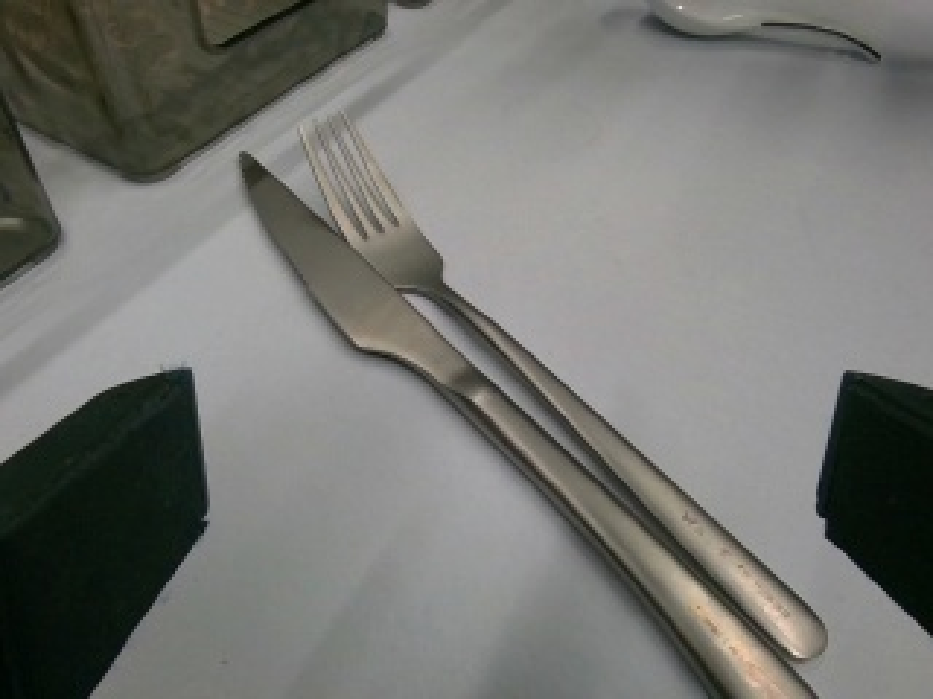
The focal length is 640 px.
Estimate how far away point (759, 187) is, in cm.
24.6
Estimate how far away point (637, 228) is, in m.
0.222
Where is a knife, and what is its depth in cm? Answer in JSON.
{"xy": [739, 668], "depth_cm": 12.9}
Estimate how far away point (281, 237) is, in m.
0.196
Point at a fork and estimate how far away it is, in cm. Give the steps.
Pixel: (371, 214)
Endpoints: (301, 130), (800, 660)
Apparent size = √((800 - 301)² + (660 - 130)²) = 728 px
True size ≈ 22.0 cm
Distance = focal length · true size / apparent size = 640 · 22.0 / 728 = 19.3 cm
